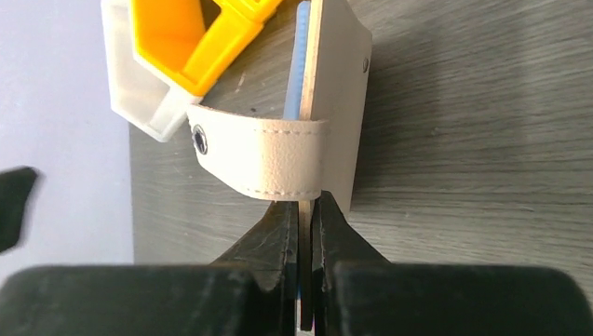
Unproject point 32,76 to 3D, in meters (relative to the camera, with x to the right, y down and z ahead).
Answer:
(-0.448, -0.155, 0.695)

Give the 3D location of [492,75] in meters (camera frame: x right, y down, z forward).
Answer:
(0.088, -0.041, 0.174)

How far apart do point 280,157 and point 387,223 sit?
0.142 metres

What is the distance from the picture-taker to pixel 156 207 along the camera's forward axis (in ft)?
1.945

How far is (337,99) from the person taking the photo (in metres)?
0.136

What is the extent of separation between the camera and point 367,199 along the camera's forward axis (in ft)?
0.796

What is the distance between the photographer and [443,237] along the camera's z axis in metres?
0.199

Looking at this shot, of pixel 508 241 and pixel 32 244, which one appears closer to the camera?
pixel 508 241

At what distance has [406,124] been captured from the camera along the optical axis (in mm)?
215

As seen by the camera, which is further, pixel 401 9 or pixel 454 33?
pixel 401 9

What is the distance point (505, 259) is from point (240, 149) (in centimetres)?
13.4

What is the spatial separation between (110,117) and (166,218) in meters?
0.308

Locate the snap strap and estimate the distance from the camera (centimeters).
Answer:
(258, 152), 10.4 centimeters

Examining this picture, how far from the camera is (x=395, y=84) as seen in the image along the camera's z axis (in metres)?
0.220

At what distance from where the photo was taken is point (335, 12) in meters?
0.120

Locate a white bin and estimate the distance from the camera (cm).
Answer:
(128, 87), 45.7 cm

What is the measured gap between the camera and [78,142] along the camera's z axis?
2.409 ft

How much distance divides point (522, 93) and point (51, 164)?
2.479 feet

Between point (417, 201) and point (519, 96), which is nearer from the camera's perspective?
point (519, 96)
